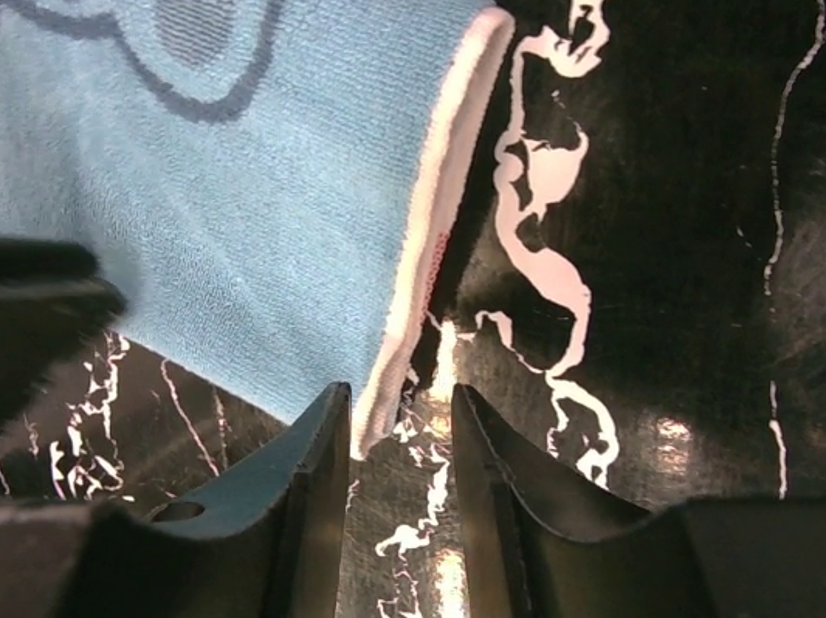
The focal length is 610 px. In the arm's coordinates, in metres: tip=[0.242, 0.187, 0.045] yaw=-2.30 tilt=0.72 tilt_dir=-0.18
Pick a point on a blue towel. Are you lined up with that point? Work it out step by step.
Blue towel: pixel (244, 120)
Where the gripper would land if it went straight down: (452, 357)
Gap right in the image ≈ -0.049 m
Gap up in the image ≈ 0.068 m
Image right, in the arm's axes = (cos(yaw), sin(yaw)) = (cos(-2.30), sin(-2.30)) = (-0.666, -0.746)
Image up, in the arm's axes = (-sin(yaw), cos(yaw)) = (0.746, -0.666)
Move = gap right * image right + gap up * image up = -0.049 * (-0.666, -0.746) + 0.068 * (0.746, -0.666) = (0.083, -0.009) m
Target = tip + move = (0.242, 0.187) + (0.083, -0.009) = (0.325, 0.178) m
Distance to move = sqrt(0.083^2 + (-0.009)^2) = 0.083 m
Lined up (within 0.02 m)? 0.083 >= 0.02, so no
